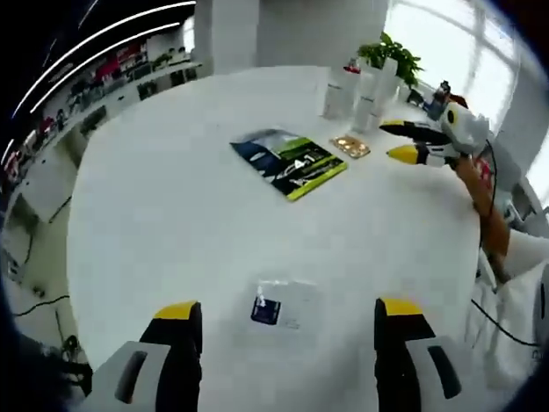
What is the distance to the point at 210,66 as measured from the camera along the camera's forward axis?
6.880 feet

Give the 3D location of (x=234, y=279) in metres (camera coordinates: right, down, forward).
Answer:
(-0.037, 0.065, 0.155)

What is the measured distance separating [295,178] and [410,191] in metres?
0.19

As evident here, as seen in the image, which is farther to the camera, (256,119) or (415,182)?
(256,119)

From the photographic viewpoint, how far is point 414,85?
0.68 m

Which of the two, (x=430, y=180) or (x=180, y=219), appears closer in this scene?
(x=180, y=219)

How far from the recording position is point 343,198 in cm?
22.1

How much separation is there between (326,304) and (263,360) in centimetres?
7.3

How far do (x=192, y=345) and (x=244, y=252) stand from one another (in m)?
0.12

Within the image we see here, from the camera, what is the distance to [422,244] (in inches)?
7.04

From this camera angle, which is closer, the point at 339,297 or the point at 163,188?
the point at 339,297

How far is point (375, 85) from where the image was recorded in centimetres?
28.2

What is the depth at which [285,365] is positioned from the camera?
0.11m

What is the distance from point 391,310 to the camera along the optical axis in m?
0.07

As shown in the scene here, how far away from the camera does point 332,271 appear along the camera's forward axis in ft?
0.53

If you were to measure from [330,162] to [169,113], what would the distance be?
43.1cm

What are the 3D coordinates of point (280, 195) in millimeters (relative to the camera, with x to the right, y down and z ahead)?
(7, -12, 219)
